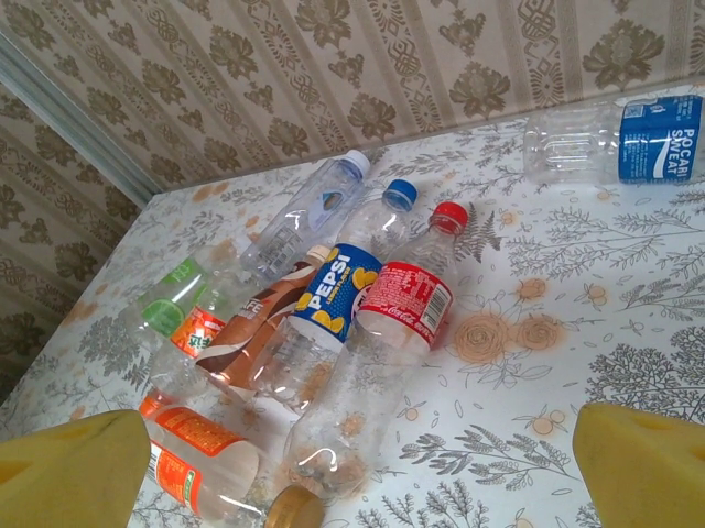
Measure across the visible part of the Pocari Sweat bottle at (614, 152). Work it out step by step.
Actual span: about 6.0 cm
Endpoints: (614, 103), (614, 182)
Span in the image = 182 - 103 = 79 px
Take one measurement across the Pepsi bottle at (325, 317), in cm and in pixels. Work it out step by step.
Actual span: about 23.0 cm
Endpoints: (274, 397), (411, 183)
Span in the image = sqrt((411 - 274)^2 + (397 - 183)^2) = 254 px
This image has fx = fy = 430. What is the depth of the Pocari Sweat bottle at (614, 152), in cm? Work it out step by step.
Depth = focal length * actual span / span in the image = 430 * 6.0 / 79 = 32.7 cm
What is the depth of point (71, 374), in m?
0.55
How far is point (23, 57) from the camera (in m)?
0.64
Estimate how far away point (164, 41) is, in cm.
55.9
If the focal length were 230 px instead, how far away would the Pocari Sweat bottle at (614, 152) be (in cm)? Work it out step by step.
Depth = focal length * actual span / span in the image = 230 * 6.0 / 79 = 17.5 cm
